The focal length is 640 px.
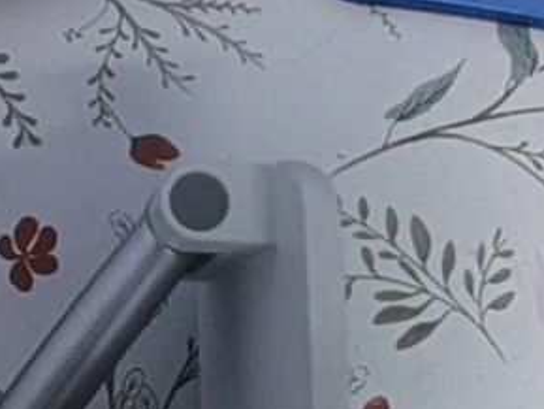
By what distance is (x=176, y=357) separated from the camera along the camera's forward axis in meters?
0.14

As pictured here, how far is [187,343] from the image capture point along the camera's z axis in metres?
0.14

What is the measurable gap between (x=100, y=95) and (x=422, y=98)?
83 millimetres

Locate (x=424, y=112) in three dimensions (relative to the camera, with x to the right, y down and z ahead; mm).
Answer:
(39, -24, 163)

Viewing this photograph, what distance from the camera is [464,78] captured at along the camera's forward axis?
166 mm

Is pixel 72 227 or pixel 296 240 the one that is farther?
pixel 72 227

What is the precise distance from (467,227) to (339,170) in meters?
0.04

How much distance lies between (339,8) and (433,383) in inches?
3.98

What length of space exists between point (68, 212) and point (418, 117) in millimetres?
91

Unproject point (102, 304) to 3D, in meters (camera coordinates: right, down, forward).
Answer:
(-0.025, 0.014, 0.091)

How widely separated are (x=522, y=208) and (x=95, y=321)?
113 millimetres

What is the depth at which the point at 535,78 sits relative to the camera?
0.17m

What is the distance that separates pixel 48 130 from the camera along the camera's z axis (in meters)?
0.16

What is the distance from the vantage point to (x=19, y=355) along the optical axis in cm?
14.2

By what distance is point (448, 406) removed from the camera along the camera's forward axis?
14.3 cm

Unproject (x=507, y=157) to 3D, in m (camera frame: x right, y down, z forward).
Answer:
(0.061, -0.013, 0.160)

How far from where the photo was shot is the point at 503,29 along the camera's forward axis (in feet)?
0.56

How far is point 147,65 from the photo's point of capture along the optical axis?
163 millimetres

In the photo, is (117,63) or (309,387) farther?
(117,63)

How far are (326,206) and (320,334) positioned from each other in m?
0.02
